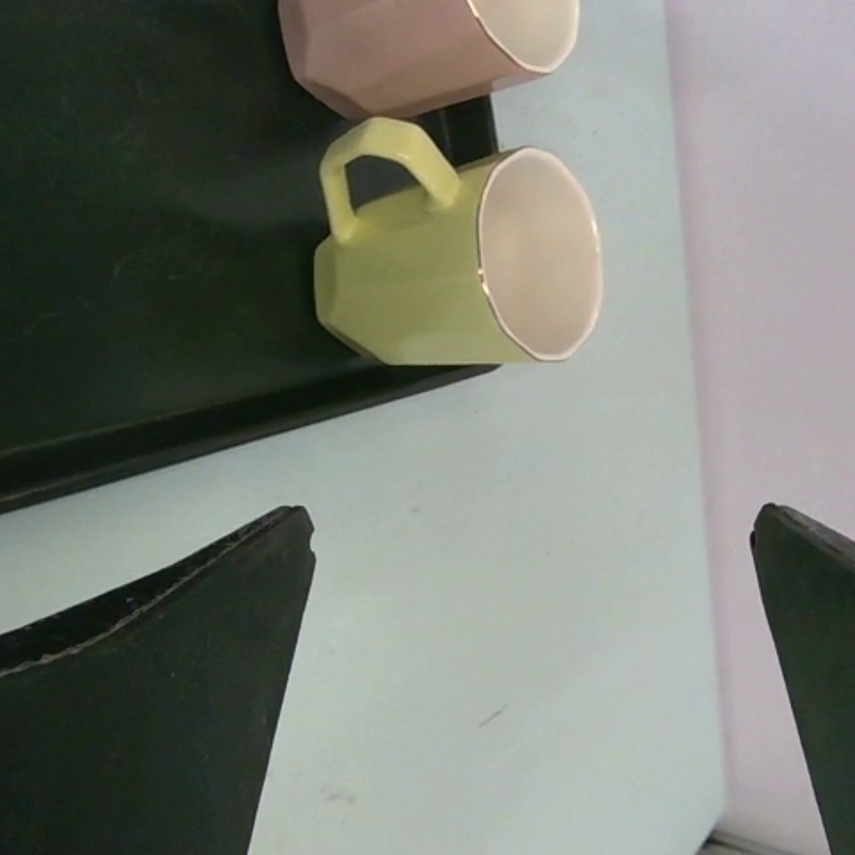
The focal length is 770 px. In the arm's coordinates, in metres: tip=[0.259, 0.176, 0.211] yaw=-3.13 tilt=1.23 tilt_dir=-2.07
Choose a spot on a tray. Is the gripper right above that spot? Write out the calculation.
Tray: at (47, 214)
Spot straight below the gripper: (67, 505)
Offset right in the picture ≈ -0.013 m
Offset up in the picture ≈ 0.099 m
Picture right, in the arm's axes = (cos(yaw), sin(yaw)) = (cos(-3.13), sin(-3.13)) = (-1.000, -0.012)
Picture up, in the arm's axes = (-sin(yaw), cos(yaw)) = (0.012, -1.000)
Move = offset right × picture right + offset up × picture up = -0.013 × (-1.000, -0.012) + 0.099 × (0.012, -1.000) = (0.014, -0.099) m
Goal = tip + move = (0.259, 0.176) + (0.014, -0.099) = (0.273, 0.077) m
Distance to move = √(0.014² + (-0.099)²) = 0.100 m
Lined up (within 0.02 m)? 0.100 ≥ 0.02, so no
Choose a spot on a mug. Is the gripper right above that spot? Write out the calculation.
Mug: at (456, 276)
Spot straight below the gripper: (67, 505)
Offset right in the picture ≈ 0.082 m
Offset up in the picture ≈ 0.082 m
Picture right, in the arm's axes = (cos(yaw), sin(yaw)) = (cos(-3.13), sin(-3.13)) = (-1.000, -0.012)
Picture up, in the arm's axes = (-sin(yaw), cos(yaw)) = (0.012, -1.000)
Move = offset right × picture right + offset up × picture up = 0.082 × (-1.000, -0.012) + 0.082 × (0.012, -1.000) = (-0.081, -0.083) m
Goal = tip + move = (0.259, 0.176) + (-0.081, -0.083) = (0.178, 0.093) m
Distance to move = √((-0.081)² + (-0.083)²) = 0.116 m
Lined up (within 0.02 m)? 0.116 ≥ 0.02, so no
